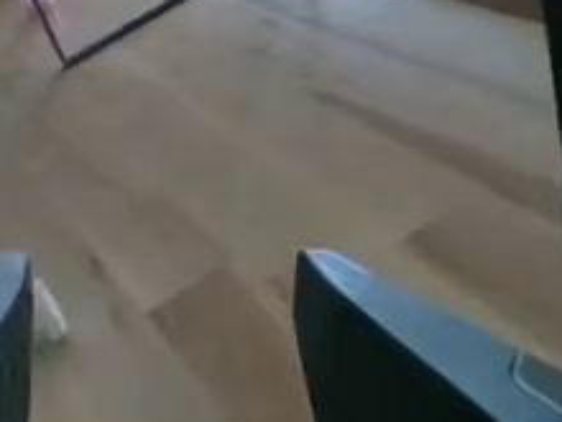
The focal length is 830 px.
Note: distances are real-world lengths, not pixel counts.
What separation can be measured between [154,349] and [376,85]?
0.177m

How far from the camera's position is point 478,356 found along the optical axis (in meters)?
0.081

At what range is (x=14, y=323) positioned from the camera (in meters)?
0.082

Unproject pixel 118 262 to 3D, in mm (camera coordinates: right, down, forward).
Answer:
(-72, 23, 362)

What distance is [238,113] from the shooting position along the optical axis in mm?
430

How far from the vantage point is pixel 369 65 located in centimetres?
43.3

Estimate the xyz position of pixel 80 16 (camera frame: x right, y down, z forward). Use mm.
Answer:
(-144, -141, 577)

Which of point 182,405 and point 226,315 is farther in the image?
point 226,315

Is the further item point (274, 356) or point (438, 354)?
point (274, 356)

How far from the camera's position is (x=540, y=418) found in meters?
0.070

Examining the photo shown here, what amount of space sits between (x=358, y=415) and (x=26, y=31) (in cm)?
55.3

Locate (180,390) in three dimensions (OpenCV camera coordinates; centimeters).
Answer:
(-3.7, 6.4, 30.3)

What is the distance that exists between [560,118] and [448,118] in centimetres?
21.5

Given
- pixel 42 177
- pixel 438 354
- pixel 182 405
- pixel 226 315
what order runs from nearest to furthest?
pixel 438 354 → pixel 182 405 → pixel 226 315 → pixel 42 177

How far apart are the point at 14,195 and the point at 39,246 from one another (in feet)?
0.178

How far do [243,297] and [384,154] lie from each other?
0.095m

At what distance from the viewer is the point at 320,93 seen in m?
0.426

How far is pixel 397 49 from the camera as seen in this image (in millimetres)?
436

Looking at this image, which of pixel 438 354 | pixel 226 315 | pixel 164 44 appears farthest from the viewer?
pixel 164 44

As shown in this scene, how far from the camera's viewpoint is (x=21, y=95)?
1.672 ft

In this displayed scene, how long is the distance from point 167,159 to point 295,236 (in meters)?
0.095

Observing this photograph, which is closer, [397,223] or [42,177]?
[397,223]

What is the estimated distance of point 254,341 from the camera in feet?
1.027
